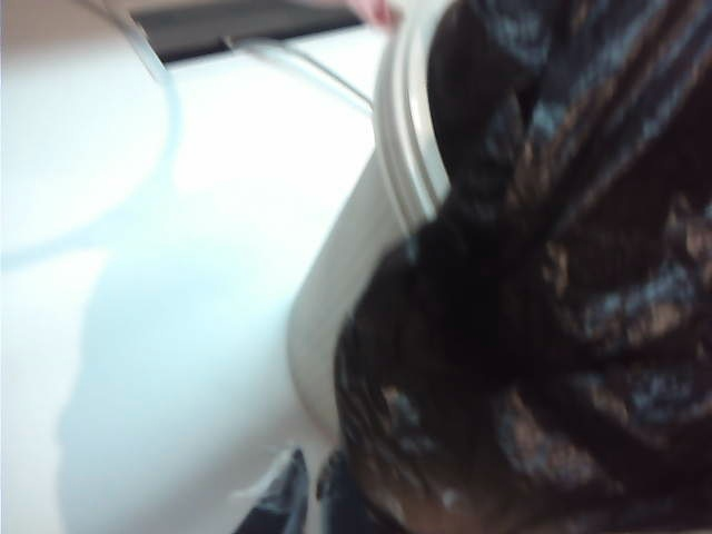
the point at [441, 382] depth estimate: 0.140 m.
the point at [171, 243] depth (from camera): 0.386 m.
depth reading for the point at [456, 290]: 0.137 m.
the point at [388, 95] camera range: 0.169 m.
line length the point at [28, 66] to the point at [441, 382]: 0.439 m.
camera range to the point at [28, 66]: 0.405 m.
the point at [422, 464] camera depth: 0.138 m.
